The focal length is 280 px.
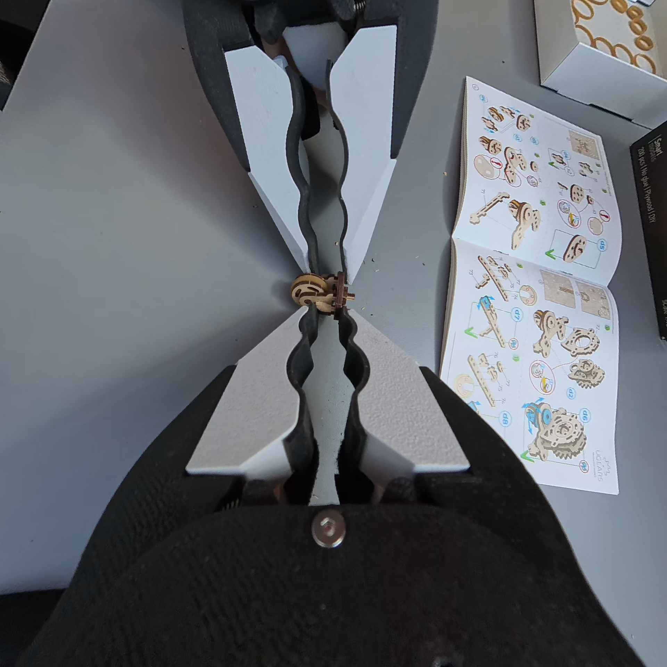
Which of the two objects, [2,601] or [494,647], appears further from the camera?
[2,601]

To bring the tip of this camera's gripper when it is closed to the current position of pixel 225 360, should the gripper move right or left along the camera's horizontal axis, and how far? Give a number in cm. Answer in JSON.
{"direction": "left", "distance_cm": 5.6}

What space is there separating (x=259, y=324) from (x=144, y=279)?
2.51 inches

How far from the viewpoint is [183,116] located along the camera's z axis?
0.170 meters

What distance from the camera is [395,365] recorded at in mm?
95

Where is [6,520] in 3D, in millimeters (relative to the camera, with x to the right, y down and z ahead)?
(-137, 79, 117)

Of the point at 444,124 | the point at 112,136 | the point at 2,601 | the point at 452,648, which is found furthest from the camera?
the point at 444,124

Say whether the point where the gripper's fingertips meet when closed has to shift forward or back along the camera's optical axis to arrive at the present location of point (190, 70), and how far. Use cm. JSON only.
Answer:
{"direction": "forward", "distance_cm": 2.3}

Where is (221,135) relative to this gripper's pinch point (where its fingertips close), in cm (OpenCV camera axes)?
(-6.8, -10.9, 2.0)

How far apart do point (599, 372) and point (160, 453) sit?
27.1 centimetres

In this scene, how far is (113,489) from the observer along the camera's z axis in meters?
0.128

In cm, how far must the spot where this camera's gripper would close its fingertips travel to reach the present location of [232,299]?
5.6

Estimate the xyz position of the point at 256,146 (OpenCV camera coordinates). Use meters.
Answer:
(-0.034, -0.083, 0.124)

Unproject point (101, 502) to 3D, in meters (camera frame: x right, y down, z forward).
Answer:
(-0.105, 0.076, 0.126)

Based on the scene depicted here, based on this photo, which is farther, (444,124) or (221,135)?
(444,124)

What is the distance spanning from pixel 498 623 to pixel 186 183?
209 mm

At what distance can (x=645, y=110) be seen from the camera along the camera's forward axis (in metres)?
0.265

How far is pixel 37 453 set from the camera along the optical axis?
12.4cm

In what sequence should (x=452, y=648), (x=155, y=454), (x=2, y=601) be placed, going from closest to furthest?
(x=452, y=648)
(x=155, y=454)
(x=2, y=601)

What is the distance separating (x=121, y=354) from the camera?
0.139 meters

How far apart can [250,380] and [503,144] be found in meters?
0.263

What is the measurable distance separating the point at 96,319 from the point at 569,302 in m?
0.298

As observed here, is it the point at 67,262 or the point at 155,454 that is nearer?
the point at 155,454

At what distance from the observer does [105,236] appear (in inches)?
5.80

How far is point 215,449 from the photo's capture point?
0.068m

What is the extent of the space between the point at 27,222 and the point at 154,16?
0.156m

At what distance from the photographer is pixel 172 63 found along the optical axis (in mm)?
174
